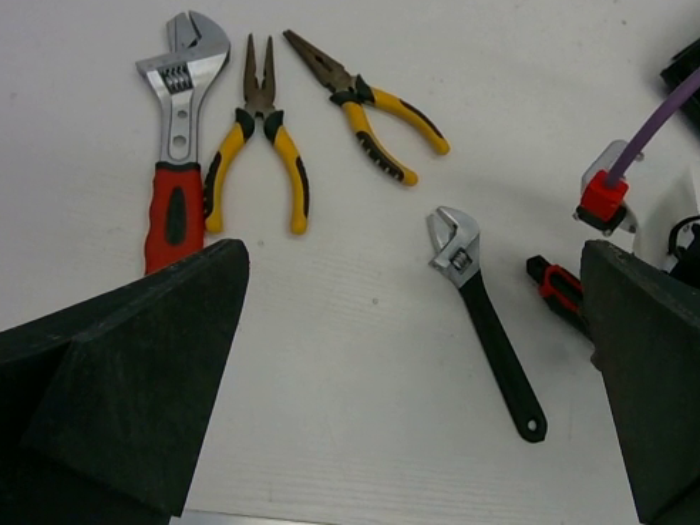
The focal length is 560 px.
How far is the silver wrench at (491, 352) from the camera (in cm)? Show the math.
Actual size ≈ 18.2 cm
Opposite edges: (440, 206), (521, 436)
Apparent size = √((521 - 440)² + (436 - 206)²) = 244 px
Depth = focal length × actual size / apparent size = 560 × 18.2 / 244 = 41.8 cm
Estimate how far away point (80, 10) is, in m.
0.403
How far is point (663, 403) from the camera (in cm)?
9.7
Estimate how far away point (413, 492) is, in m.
0.378
